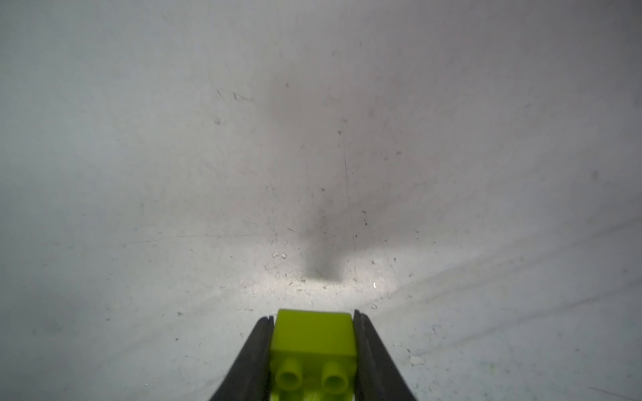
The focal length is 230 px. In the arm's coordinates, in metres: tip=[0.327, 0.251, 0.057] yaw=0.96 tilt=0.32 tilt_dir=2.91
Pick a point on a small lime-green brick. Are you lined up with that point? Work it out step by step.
Small lime-green brick: pixel (313, 337)
Going straight down, the gripper lands at: (313, 328)
Gap right in the image: about 0.002 m
Gap up in the image: about 0.008 m (measured parallel to the ground, though from here the point appears below the landing spot)
Image right, in the arm's axes = (cos(yaw), sin(yaw)) = (cos(0.96), sin(0.96)) = (0.574, 0.819)
Image up, in the arm's axes = (-sin(yaw), cos(yaw)) = (-0.819, 0.574)
Move = gap right * image right + gap up * image up = 0.002 * (0.574, 0.819) + 0.008 * (-0.819, 0.574) = (-0.005, 0.006) m
Goal = tip + move = (0.327, 0.251) + (-0.005, 0.006) = (0.322, 0.257) m
Distance to move = sqrt((-0.005)^2 + 0.006^2) = 0.008 m
Lined up (within 0.02 m)? 0.008 < 0.02, so yes
